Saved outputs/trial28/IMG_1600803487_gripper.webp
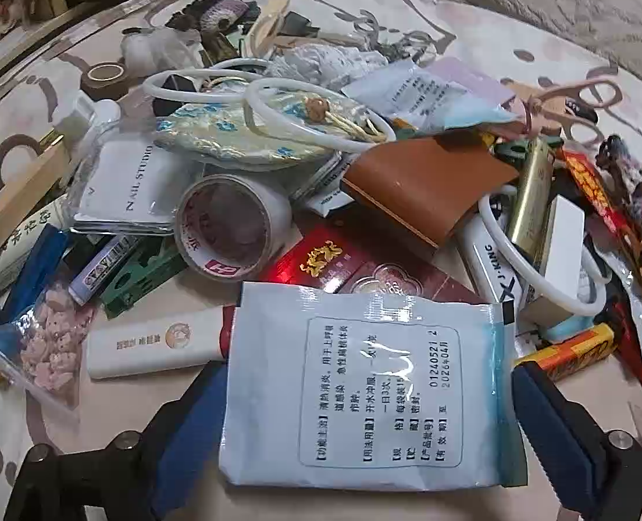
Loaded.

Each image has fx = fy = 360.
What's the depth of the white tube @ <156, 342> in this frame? Roughly 13.2 centimeters
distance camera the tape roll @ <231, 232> Roughly 14.4 centimeters
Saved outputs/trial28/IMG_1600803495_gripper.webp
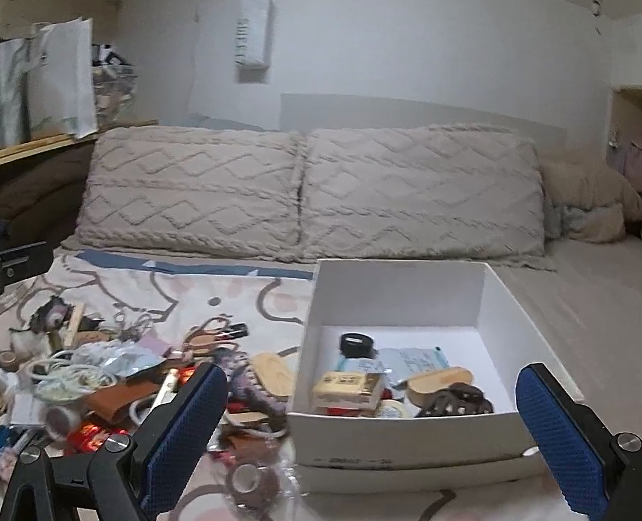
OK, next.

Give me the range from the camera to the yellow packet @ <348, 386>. Roughly 38.0 centimeters
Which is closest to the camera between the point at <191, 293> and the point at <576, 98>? The point at <191, 293>
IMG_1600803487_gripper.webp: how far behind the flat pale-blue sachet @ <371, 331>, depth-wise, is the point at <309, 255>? Roughly 2.6 centimeters
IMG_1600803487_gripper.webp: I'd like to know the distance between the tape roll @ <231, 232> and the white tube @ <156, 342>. Roughly 5.5 centimeters
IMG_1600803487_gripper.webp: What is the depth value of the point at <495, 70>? Roughly 27.4 centimeters
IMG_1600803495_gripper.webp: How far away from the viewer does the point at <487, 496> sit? Roughly 26.2 centimeters
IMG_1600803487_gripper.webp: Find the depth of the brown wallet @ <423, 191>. Roughly 12.7 centimeters
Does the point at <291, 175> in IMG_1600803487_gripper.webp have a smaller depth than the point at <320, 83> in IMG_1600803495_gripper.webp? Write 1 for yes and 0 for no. 1
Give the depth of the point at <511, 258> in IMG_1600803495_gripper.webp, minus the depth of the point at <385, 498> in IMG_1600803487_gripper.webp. 71.4 centimeters
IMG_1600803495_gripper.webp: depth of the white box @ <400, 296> Roughly 53.6 centimeters
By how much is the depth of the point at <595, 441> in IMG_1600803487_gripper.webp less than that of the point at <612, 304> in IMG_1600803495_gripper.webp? 53.8 centimeters
